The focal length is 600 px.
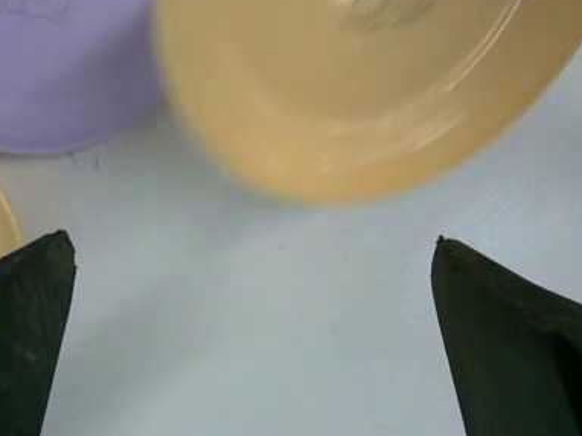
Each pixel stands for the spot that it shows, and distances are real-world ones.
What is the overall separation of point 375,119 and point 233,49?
78 mm

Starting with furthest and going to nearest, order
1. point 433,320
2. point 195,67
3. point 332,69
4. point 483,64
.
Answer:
point 433,320 > point 483,64 > point 332,69 > point 195,67

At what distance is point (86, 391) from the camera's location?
15.22 inches

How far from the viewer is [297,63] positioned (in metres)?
0.225

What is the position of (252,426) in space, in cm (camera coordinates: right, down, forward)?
(-2.6, 13.8, 40.8)

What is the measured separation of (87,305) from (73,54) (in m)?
0.157

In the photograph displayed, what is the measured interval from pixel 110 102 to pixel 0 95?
65 mm

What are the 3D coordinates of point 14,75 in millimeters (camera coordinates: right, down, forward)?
(-168, -86, 353)

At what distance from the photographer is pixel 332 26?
0.732ft

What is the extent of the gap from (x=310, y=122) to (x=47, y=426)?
0.274 metres

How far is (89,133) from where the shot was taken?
0.361 m

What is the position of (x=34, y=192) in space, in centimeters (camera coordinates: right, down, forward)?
(-15.9, -1.6, 36.7)

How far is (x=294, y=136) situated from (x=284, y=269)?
170 millimetres

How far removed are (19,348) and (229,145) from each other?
12.0 cm

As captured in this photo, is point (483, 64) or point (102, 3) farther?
point (102, 3)

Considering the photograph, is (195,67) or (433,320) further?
(433,320)

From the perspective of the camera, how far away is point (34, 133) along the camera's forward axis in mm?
353

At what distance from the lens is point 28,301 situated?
119mm

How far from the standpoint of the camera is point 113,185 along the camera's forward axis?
374mm

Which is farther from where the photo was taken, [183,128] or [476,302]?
[183,128]

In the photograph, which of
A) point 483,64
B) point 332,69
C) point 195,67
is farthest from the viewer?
point 483,64

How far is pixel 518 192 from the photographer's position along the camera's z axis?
422 millimetres

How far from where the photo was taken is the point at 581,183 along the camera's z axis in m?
0.429
